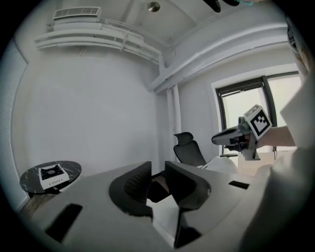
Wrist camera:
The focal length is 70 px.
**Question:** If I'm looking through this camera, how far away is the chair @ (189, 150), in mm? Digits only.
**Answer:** 932

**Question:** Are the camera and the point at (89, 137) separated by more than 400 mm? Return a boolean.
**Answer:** true

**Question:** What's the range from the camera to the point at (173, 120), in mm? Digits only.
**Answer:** 1456

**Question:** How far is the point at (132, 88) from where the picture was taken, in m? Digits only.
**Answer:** 1.436

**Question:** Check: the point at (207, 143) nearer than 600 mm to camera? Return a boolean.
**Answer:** false

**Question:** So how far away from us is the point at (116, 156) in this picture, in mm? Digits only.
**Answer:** 1154

